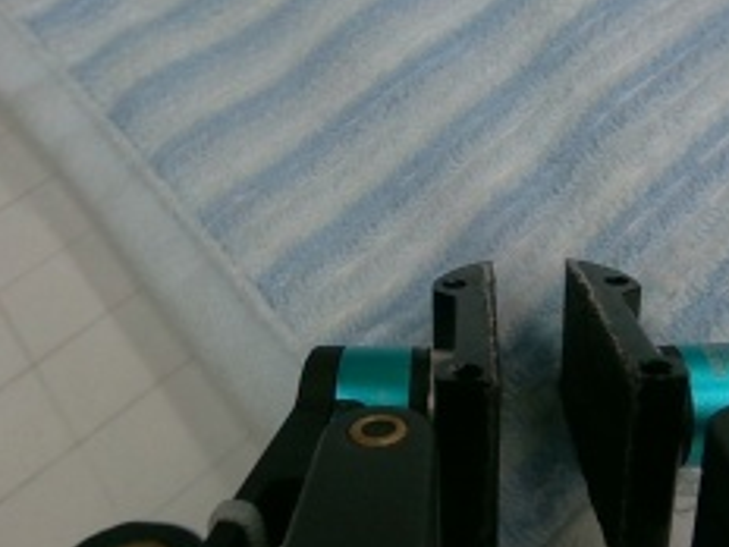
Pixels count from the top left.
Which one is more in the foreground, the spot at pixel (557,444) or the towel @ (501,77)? spot at pixel (557,444)
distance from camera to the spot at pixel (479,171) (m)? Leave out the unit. 0.132
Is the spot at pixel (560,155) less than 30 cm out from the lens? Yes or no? Yes
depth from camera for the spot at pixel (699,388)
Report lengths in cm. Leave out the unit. 6.9
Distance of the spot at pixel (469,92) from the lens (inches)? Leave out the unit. 5.6
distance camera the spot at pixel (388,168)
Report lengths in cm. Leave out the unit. 13.7
